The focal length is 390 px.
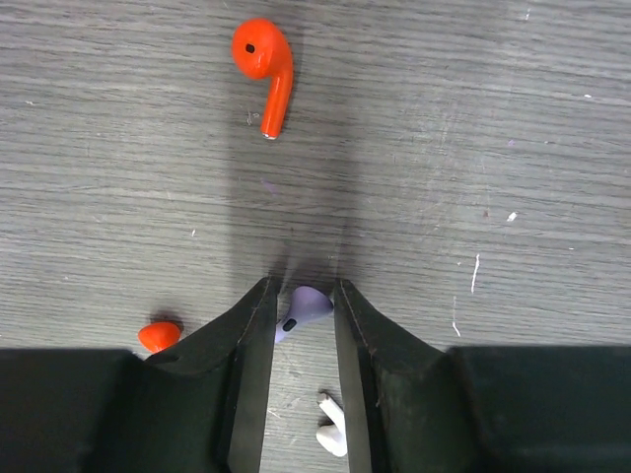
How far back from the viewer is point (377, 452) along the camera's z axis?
65 millimetres

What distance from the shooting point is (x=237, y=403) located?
2.84 inches

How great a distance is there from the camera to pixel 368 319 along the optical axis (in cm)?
9.9

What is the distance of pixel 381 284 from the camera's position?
0.487 ft

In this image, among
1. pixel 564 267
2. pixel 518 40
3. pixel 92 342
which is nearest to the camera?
pixel 518 40

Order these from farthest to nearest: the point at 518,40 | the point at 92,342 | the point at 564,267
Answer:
the point at 92,342 → the point at 564,267 → the point at 518,40

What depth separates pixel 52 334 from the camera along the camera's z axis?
0.17m

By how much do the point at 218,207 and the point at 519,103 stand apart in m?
0.10

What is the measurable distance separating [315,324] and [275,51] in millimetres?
102

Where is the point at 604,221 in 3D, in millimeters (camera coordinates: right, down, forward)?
(101, -7, 132)

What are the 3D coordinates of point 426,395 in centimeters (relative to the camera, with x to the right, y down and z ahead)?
(1.2, 1.6, 4.0)

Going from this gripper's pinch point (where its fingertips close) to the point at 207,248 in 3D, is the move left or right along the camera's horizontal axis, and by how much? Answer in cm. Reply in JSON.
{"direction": "left", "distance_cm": 3.6}

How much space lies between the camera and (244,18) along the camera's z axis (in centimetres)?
11.0

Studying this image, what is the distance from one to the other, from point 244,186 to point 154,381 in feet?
0.32

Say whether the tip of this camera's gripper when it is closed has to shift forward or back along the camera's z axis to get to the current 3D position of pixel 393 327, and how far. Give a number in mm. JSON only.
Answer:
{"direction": "back", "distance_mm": 55}

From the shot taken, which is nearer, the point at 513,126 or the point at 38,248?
the point at 513,126

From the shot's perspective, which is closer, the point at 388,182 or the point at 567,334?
the point at 388,182

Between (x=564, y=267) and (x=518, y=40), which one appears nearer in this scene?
(x=518, y=40)

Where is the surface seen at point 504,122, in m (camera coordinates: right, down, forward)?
(0.060, -0.037, 0.119)

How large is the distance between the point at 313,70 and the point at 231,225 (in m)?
0.06

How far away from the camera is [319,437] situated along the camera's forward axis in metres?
0.18

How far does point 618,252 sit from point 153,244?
6.69 inches

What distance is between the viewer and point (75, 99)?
0.12m

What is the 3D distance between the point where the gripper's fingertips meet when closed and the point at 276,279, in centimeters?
1.1

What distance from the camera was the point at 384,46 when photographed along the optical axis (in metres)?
0.11

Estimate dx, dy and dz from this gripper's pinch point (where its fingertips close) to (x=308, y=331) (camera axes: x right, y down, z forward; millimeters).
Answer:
(1, 20, 12)

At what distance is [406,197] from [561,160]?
50 mm
